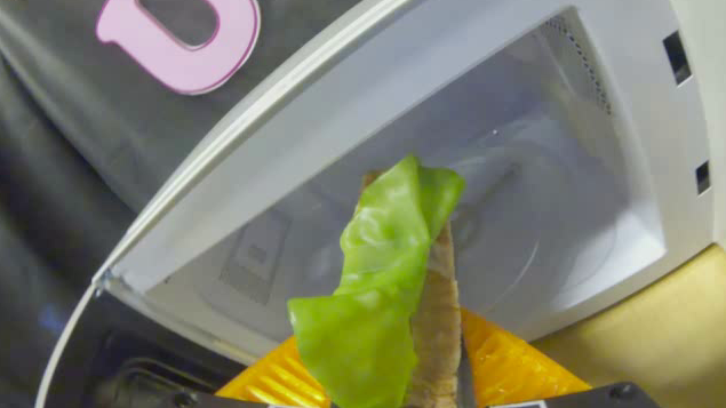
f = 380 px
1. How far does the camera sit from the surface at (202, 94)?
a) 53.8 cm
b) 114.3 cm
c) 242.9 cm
a)
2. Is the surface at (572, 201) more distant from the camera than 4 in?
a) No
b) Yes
b)
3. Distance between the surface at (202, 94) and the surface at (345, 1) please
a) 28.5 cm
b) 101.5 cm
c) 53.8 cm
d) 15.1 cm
a)
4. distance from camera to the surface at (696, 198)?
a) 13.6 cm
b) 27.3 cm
a)
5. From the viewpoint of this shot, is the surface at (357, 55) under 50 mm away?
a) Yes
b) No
b)
